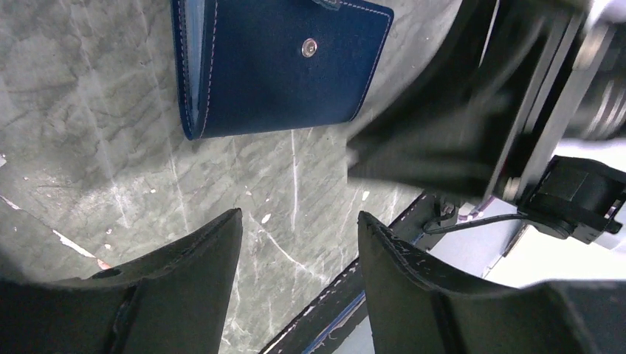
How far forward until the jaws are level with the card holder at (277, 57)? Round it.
6 cm

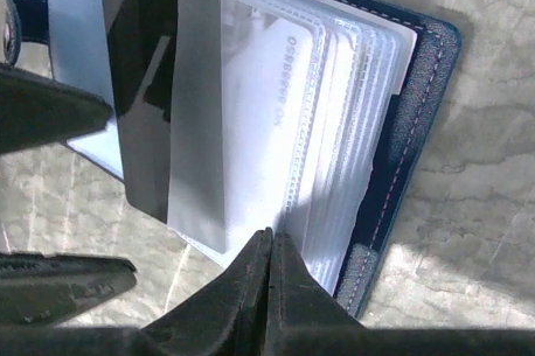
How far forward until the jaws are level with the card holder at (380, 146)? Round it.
1 cm

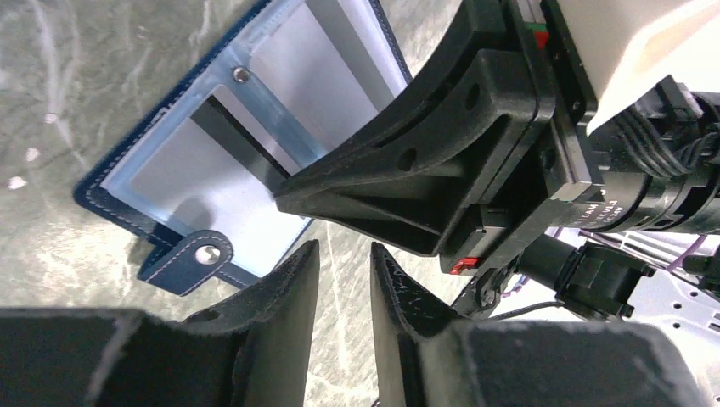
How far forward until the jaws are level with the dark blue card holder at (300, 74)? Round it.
7 cm

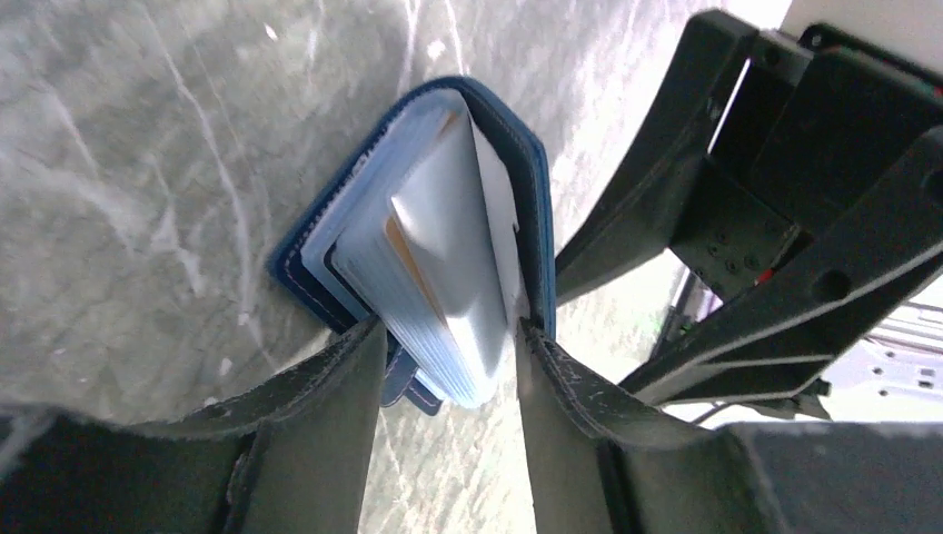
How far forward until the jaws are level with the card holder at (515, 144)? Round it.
3 cm

